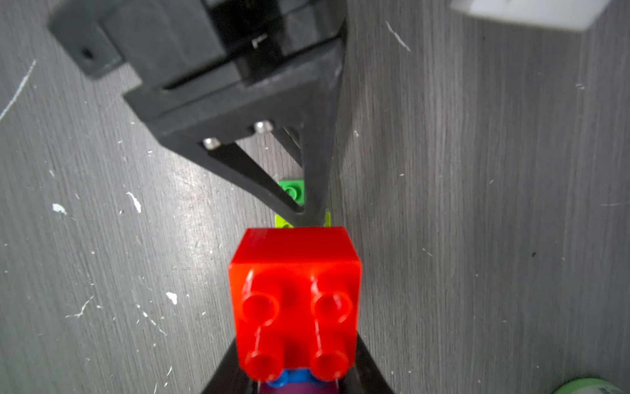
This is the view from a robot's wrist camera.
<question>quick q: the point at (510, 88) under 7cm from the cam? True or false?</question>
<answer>False</answer>
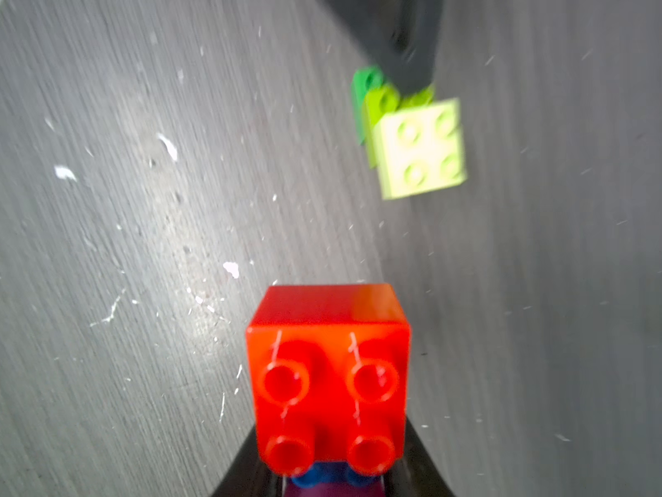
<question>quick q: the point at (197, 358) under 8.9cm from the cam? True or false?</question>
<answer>False</answer>
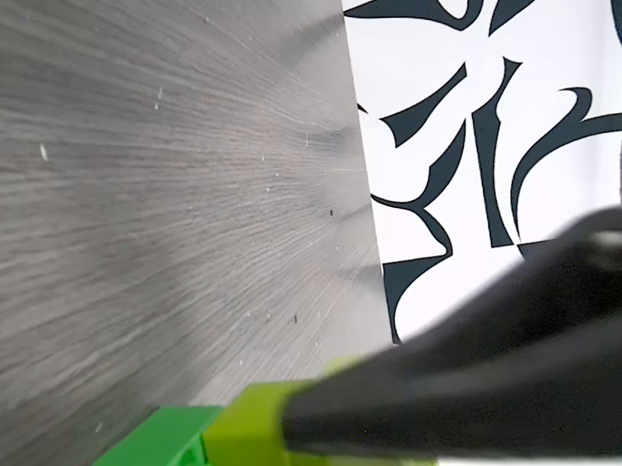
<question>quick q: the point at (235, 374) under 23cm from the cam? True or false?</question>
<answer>True</answer>
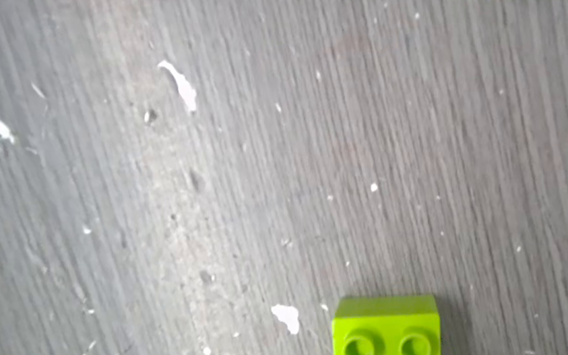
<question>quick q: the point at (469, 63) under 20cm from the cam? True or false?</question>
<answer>True</answer>
